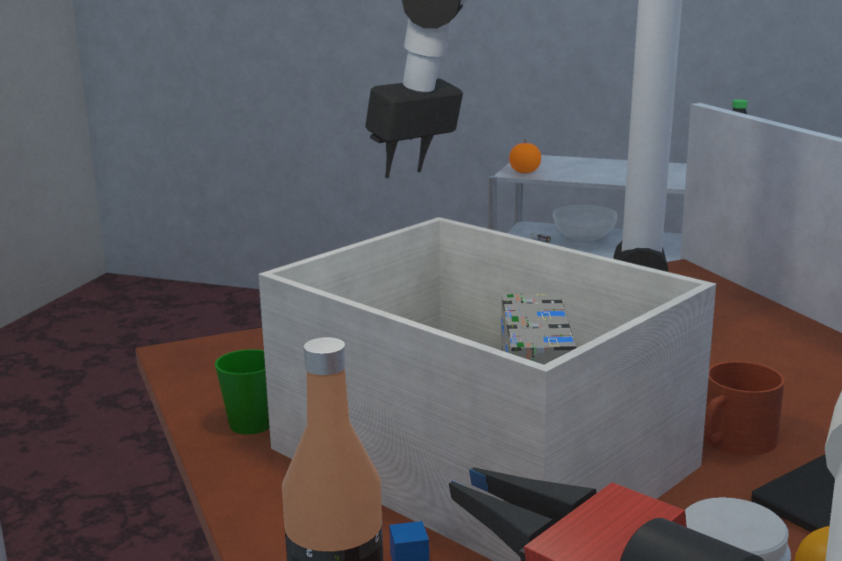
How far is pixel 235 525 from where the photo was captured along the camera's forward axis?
1.091 meters

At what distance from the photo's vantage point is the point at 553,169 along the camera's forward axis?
2349 mm

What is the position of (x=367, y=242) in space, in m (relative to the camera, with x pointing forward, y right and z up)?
(1.278, -0.065, 0.047)

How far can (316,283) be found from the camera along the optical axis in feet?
4.028

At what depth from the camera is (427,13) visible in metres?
1.320

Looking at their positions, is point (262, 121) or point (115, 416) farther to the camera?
point (262, 121)

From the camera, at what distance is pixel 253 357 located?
4.304 feet

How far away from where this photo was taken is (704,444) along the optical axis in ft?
4.060

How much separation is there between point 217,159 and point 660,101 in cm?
286.0

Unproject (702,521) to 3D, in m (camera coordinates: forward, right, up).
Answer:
(0.808, 0.217, -0.186)

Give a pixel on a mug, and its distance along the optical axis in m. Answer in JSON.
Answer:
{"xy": [743, 411], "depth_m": 1.195}

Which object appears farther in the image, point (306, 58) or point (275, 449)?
point (306, 58)

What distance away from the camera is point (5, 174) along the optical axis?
3731 millimetres

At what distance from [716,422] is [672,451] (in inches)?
4.66

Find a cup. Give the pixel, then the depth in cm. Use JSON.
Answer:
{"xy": [244, 390], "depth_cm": 125.2}

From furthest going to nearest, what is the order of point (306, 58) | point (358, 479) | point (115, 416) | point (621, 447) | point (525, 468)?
point (306, 58) > point (115, 416) > point (621, 447) > point (525, 468) > point (358, 479)

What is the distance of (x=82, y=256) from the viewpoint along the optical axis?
4188 mm

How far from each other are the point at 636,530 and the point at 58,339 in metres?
3.313

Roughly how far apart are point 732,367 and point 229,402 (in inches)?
24.03
